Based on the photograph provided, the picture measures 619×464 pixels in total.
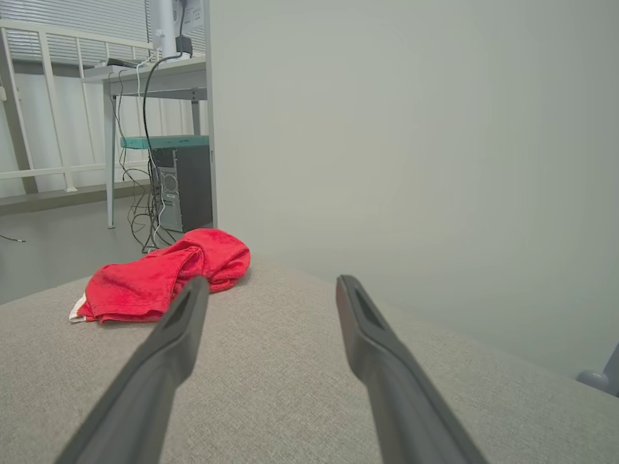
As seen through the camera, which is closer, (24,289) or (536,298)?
(536,298)

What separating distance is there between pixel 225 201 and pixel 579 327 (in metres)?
0.860

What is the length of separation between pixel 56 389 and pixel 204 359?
0.127m

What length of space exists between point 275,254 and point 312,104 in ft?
1.295

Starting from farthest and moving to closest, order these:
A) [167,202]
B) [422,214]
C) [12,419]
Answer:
[167,202] → [422,214] → [12,419]

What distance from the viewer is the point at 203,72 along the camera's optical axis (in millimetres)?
1061

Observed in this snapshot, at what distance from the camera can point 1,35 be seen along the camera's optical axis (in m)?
1.638

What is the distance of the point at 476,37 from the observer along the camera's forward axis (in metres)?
0.547

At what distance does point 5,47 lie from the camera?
5.441 feet

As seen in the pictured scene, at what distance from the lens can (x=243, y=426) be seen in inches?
8.60

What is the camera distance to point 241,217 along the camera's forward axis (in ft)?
3.142

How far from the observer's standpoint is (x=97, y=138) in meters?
2.241

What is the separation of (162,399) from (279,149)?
31.26 inches

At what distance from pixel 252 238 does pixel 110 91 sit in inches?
43.91

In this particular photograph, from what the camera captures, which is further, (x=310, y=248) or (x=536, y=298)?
(x=310, y=248)

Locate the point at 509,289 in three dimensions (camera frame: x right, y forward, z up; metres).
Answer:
(0.342, 0.586, -0.101)

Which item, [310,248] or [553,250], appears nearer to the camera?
[553,250]

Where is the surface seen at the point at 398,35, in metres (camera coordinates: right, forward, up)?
(0.155, 0.609, 0.347)

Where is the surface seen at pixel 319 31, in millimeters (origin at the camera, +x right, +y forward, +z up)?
(18, 693, 413)

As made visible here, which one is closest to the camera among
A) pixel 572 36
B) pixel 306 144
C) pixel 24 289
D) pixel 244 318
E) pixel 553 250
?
pixel 244 318

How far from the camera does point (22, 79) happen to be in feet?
5.865

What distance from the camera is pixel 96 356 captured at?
0.903ft

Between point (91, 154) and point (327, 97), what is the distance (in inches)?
89.74
